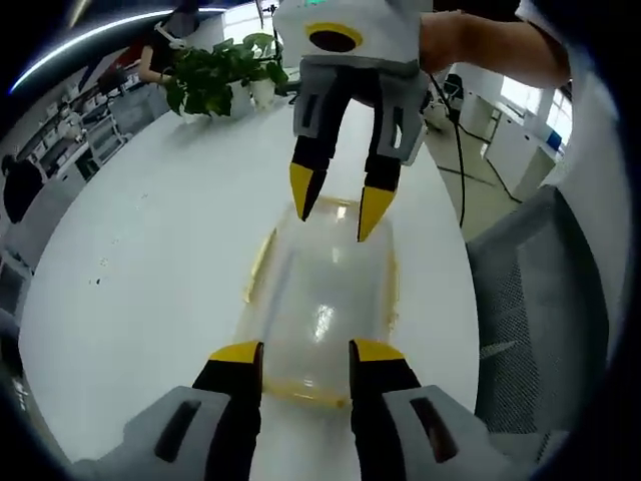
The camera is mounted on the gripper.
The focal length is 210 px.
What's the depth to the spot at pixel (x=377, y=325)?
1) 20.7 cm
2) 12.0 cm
1
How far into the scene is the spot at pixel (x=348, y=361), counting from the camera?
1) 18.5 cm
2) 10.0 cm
1
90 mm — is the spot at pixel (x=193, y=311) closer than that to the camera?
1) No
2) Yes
1
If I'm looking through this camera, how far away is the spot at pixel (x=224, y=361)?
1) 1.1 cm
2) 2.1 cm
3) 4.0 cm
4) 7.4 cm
4
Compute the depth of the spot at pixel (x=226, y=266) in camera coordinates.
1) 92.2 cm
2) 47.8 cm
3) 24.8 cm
3
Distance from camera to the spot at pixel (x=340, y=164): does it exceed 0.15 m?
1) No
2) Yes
2
